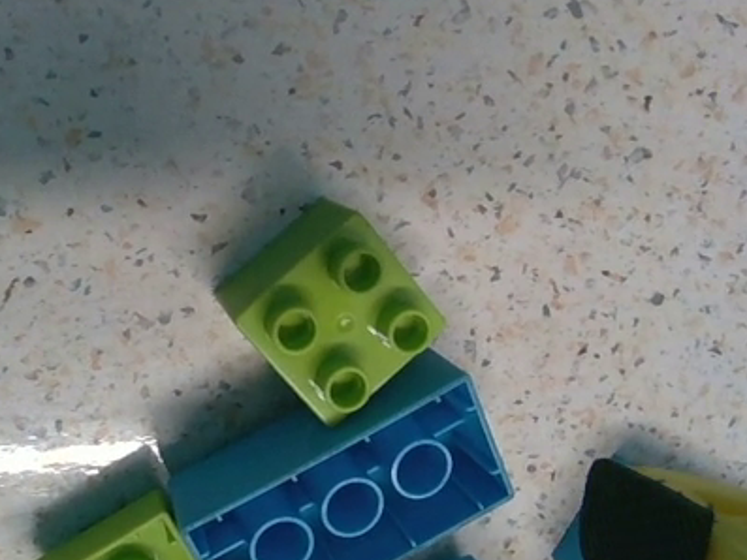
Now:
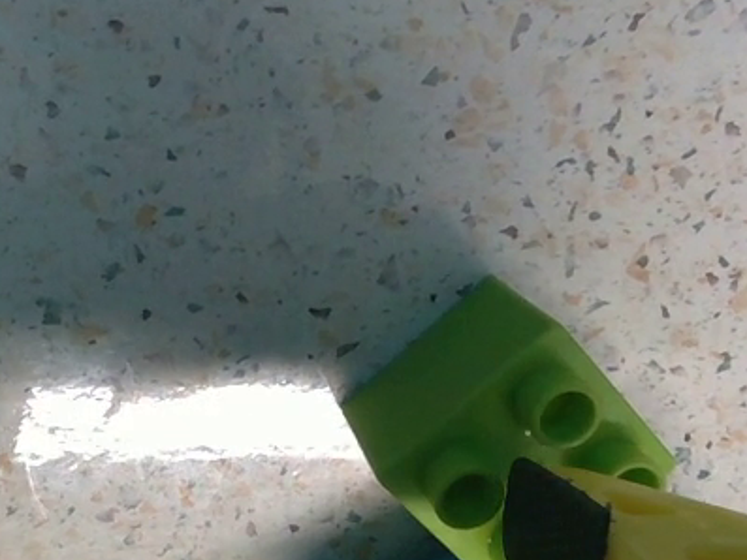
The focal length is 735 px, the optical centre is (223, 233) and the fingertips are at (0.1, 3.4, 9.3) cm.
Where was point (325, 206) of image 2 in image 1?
[204, 137]
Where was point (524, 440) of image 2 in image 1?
[333, 289]
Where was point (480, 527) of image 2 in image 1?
[303, 350]
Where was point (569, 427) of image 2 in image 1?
[365, 283]
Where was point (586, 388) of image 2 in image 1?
[377, 256]
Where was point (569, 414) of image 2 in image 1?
[363, 270]
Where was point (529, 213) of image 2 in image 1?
[350, 152]
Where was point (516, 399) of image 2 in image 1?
[330, 264]
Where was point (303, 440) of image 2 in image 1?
[186, 319]
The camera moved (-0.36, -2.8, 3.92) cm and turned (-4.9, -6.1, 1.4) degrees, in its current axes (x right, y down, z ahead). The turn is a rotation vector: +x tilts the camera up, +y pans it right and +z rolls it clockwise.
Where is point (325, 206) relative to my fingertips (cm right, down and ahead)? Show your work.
Same point in image 1: (204, 137)
Lens distortion: small
With the camera's turn undone = (204, 137) rotated by (4.9, 6.1, -1.4) degrees = (280, 71)
Parallax in y = 71 - 206 = -135 px
Pixels from centre = 71 - 233 = -162 px
Depth = (focal length * move down - pixels from centre * move ahead) / parallax = (735 * (-2.8) - (-162) * 3.92) / (-135) = (-2058 - (-635.04)) / (-135) = -1422.96 / (-135) = 10.5 cm
Right of the camera = (x - centre x) * depth / focal length = (325 - 223) * 10.5 / 735 = 1.5 cm
Down from the camera = (y - centre y) * depth / focal length = (206 - 233) * 10.5 / 735 = -0.4 cm
Offset = (right, down, depth) - fingertips = (1.5, -0.4, 10.5) - (0.1, 3.4, 9.3) = (1.4, -3.8, 1.2) cm
Between the fingers? no
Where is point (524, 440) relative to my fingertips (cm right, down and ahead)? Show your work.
Same point in image 1: (333, 289)
Lens distortion: small
With the camera's turn undone = (333, 289) rotated by (4.9, 6.1, -1.4) degrees = (415, 223)
Parallax in y = 223 - 440 = -217 px
Pixels from centre = 223 - 233 = -10 px
Depth = (focal length * move down - pixels from centre * move ahead) / parallax = (735 * (-2.8) - (-10) * 3.92) / (-217) = (-2058 - (-39.2)) / (-217) = -2018.8 / (-217) = 9.3 cm
Right of the camera = (x - centre x) * depth / focal length = (524 - 223) * 9.3 / 735 = 3.8 cm
Down from the camera = (y - centre y) * depth / focal length = (440 - 233) * 9.3 / 735 = 2.6 cm
Offset = (right, down, depth) - fingertips = (3.8, 2.6, 9.3) - (0.1, 3.4, 9.3) = (3.7, -0.8, 0.0) cm
Between the fingers? maybe
